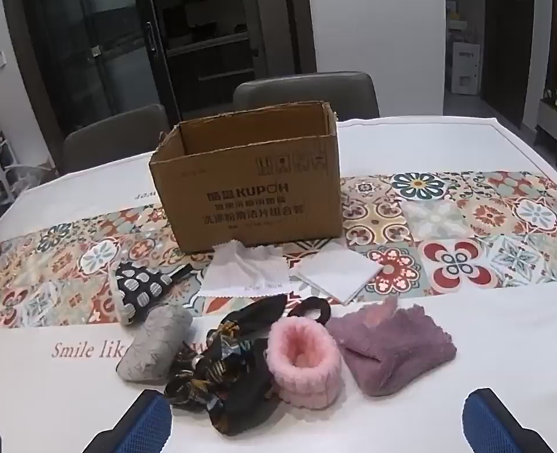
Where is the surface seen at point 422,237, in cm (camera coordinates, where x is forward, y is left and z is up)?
(46.7, -19.8, -1.2)

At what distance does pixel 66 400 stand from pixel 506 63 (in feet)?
12.14

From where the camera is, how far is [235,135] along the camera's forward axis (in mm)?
556

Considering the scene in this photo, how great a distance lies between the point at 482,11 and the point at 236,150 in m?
3.86

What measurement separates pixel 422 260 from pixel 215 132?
36.6 cm

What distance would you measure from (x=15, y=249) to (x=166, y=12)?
3730mm

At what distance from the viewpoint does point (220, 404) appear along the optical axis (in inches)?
11.13

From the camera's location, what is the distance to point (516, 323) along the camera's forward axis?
1.067 ft

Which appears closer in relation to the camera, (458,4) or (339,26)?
(339,26)

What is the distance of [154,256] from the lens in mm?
536

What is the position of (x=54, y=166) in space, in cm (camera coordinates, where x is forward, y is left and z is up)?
(188.9, 138.6, 42.7)

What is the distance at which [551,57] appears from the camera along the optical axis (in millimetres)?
1861

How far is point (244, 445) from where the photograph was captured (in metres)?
0.28

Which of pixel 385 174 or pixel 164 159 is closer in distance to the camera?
pixel 164 159

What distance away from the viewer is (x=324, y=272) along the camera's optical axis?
437 millimetres

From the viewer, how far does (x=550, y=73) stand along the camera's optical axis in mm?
1927

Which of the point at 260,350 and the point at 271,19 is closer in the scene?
the point at 260,350
